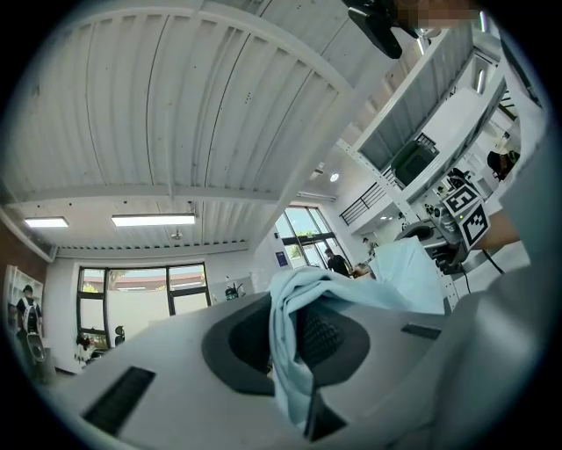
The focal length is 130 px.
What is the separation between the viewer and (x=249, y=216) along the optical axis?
2778 millimetres

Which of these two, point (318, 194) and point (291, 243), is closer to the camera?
point (291, 243)

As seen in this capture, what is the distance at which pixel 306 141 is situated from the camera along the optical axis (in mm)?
1717

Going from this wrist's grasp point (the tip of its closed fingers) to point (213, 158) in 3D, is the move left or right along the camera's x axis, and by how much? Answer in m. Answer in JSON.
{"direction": "left", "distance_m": 0.826}

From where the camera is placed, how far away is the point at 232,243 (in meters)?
3.411

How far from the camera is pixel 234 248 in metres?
3.371

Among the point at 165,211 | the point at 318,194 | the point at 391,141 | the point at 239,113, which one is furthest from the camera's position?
the point at 318,194

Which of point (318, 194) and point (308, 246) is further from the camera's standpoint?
point (318, 194)

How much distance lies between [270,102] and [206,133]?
0.769 metres

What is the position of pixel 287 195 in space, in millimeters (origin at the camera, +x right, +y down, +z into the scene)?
(129, -450, 2174)

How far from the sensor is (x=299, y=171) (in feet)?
6.079

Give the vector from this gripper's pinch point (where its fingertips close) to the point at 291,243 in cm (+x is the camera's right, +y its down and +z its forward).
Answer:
(44.3, 73.9, 474.3)

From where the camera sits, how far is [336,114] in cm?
127.5

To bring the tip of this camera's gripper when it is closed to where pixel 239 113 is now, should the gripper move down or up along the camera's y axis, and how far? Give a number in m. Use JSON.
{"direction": "up", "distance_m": 1.201}

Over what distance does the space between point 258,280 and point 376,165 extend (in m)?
3.289

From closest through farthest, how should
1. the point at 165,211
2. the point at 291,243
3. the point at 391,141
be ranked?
the point at 391,141 < the point at 165,211 < the point at 291,243

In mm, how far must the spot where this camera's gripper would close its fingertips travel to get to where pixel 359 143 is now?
950

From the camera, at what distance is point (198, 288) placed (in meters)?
2.679

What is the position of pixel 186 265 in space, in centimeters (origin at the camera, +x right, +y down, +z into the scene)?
(-231.1, 107.8, 281.2)

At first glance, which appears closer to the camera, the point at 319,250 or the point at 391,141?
the point at 391,141

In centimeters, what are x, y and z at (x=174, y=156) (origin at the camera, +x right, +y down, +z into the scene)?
(-122.8, -76.6, 121.0)

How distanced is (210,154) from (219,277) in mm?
2651

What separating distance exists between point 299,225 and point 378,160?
4.864m

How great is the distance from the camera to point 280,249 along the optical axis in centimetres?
415.2

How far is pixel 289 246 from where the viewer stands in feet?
15.501

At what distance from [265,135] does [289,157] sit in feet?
1.725

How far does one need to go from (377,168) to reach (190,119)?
1.866 m
